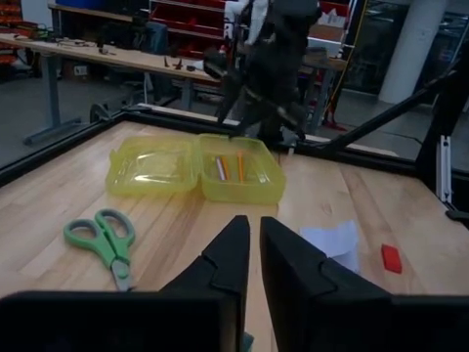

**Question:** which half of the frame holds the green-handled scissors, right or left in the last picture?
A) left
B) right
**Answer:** A

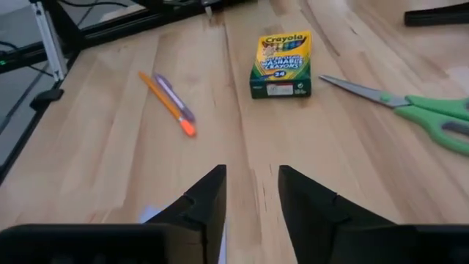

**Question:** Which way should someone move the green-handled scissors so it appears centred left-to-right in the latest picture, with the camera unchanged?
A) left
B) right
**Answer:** A

